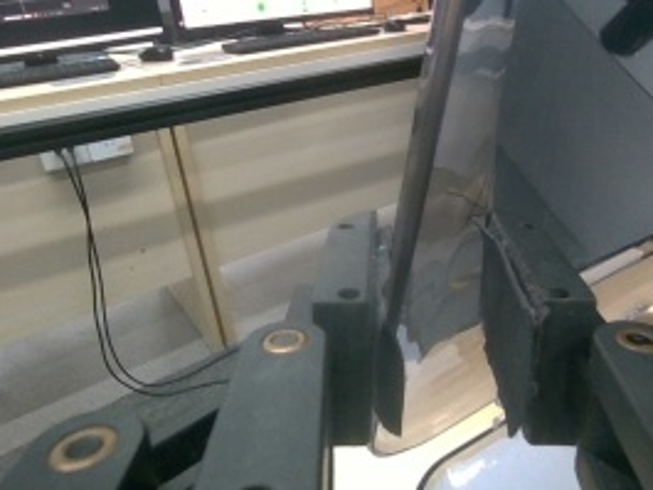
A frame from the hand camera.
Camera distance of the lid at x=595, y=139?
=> 13.6 cm
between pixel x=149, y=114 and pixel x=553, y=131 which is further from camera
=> pixel x=149, y=114
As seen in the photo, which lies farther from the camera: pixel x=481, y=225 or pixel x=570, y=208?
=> pixel x=570, y=208
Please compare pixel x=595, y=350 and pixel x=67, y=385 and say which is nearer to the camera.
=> pixel x=595, y=350
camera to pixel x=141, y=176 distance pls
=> 121.9 cm
